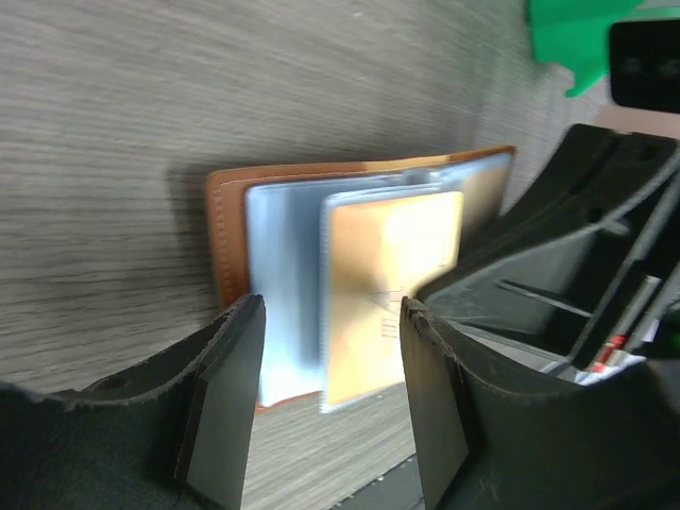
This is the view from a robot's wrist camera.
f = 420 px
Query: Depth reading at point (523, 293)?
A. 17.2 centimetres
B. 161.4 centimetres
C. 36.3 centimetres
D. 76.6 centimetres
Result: A
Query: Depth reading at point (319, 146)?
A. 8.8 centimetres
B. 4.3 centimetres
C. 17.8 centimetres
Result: C
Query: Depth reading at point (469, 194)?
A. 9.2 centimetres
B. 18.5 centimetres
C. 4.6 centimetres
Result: B
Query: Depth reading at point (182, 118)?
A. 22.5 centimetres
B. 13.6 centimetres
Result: B
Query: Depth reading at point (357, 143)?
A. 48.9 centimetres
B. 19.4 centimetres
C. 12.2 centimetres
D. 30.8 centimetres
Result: B
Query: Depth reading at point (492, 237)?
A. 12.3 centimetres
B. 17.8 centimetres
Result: B
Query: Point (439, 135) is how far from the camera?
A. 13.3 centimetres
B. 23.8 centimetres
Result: B
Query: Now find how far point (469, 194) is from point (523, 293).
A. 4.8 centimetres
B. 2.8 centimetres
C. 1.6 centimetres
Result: A
